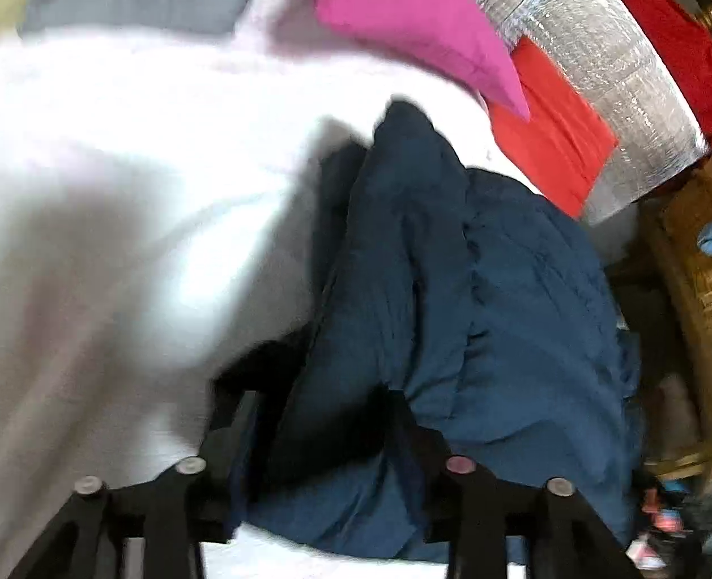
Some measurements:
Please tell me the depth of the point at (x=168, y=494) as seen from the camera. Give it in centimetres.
Its depth is about 5.6 centimetres.
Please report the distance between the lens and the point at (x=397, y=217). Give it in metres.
Maybe 0.158 metres.
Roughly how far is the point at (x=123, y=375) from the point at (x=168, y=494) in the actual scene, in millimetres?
Close to 84 millimetres.
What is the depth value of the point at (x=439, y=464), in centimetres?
Maybe 7.5 centimetres.
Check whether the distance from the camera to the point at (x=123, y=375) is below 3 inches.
No
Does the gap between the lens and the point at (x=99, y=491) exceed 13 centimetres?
No
